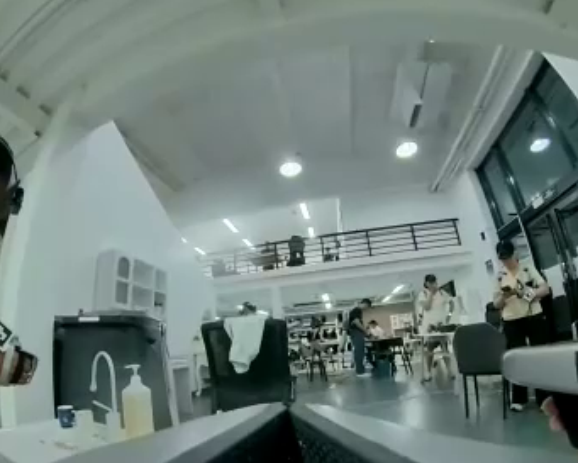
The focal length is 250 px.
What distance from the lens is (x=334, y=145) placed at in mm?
6316

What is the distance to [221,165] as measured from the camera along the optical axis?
21.654 feet

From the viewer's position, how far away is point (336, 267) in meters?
6.120

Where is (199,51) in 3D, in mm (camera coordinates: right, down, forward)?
(-466, -979, 1224)

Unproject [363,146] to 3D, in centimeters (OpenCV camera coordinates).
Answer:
(186.9, -217.9, 634.0)

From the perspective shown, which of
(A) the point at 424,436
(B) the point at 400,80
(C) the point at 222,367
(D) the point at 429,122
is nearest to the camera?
(A) the point at 424,436

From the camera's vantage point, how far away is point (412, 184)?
22.080 feet

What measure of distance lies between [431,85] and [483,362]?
4.828m

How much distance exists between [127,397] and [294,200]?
6.329 meters

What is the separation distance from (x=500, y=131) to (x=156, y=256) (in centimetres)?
650.8

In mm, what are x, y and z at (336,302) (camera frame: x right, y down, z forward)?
(1248, 1835, 6369)

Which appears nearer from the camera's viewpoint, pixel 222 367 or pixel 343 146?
pixel 222 367

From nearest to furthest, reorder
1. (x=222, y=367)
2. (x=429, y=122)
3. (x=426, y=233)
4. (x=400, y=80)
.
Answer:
(x=222, y=367) → (x=400, y=80) → (x=429, y=122) → (x=426, y=233)

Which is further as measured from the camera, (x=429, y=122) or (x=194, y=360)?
(x=429, y=122)

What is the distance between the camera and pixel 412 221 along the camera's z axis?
634.1 centimetres

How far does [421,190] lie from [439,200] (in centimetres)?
56.9

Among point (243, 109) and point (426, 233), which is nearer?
point (243, 109)

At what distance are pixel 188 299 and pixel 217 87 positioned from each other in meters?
4.051

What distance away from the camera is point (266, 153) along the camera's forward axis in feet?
21.147

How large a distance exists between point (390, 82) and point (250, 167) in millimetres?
3934

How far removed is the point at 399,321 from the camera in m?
5.752

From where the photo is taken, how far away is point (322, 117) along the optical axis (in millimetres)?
5652

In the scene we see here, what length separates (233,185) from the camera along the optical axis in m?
6.916
